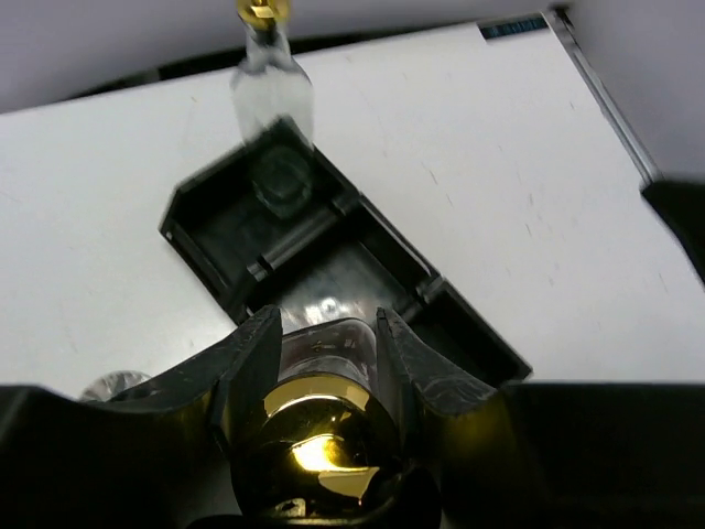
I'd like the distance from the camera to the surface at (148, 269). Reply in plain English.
In camera coordinates, the surface at (148, 269) has a depth of 48.1 cm.

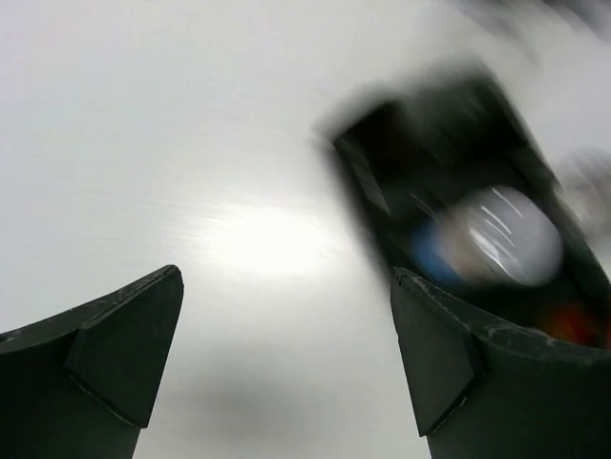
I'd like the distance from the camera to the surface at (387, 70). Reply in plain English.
In camera coordinates, the surface at (387, 70) has a depth of 45.5 cm.

